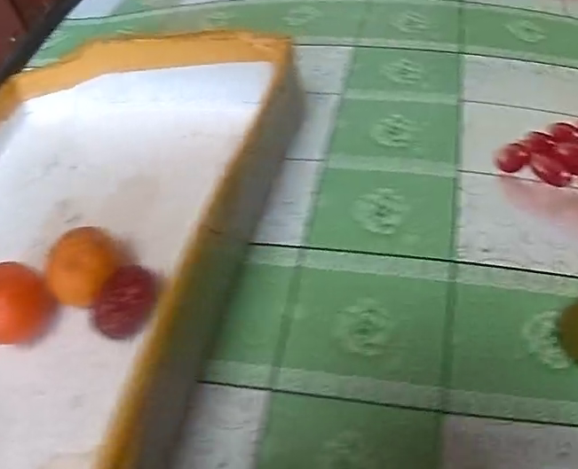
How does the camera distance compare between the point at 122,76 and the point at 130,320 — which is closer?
the point at 130,320

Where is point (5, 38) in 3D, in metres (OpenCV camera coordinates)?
(-0.804, -0.581, 1.329)

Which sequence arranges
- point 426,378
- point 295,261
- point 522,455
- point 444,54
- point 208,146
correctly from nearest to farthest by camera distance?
point 522,455 → point 426,378 → point 295,261 → point 208,146 → point 444,54

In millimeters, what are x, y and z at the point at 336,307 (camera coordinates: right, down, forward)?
(17, 26, 196)

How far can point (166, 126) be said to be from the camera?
0.275 m

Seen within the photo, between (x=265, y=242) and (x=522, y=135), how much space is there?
128 millimetres

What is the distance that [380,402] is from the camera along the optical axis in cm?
17.1

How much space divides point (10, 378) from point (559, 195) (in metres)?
0.243

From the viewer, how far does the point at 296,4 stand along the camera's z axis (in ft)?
1.098

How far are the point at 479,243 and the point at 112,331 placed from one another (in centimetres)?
14.3

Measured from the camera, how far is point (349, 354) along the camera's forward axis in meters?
0.184

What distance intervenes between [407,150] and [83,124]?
0.179 meters

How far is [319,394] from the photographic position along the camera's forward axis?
0.578 ft

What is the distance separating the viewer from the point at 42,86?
29.4cm

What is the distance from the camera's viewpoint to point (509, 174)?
0.222m

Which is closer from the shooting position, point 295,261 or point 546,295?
point 546,295

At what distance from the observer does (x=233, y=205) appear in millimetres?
192

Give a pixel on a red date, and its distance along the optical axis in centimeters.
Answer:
(123, 301), 19.3 centimeters
